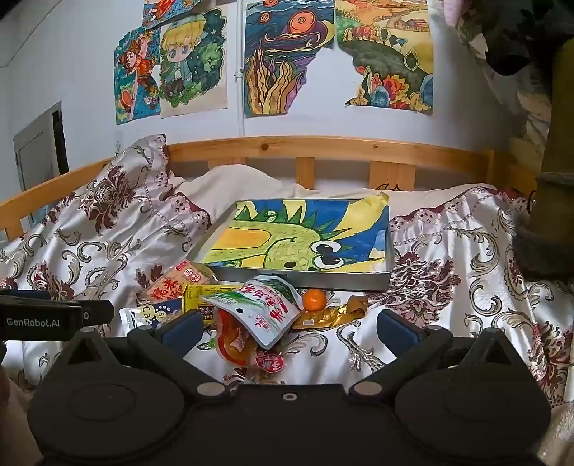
Work out how far the shallow grey tray at (x=305, y=280) is from the red pack at (x=244, y=344).
A) 0.16 m
B) 0.09 m
C) 0.30 m
D) 0.05 m
A
Give me the range from the camera to the red pack at (x=244, y=344).
A) 0.27 m
B) 0.13 m
A
Quick one: the wooden rail at (x=323, y=147) or the shallow grey tray at (x=305, y=280), which is farther out from the camera?
A) the wooden rail
B) the shallow grey tray
A
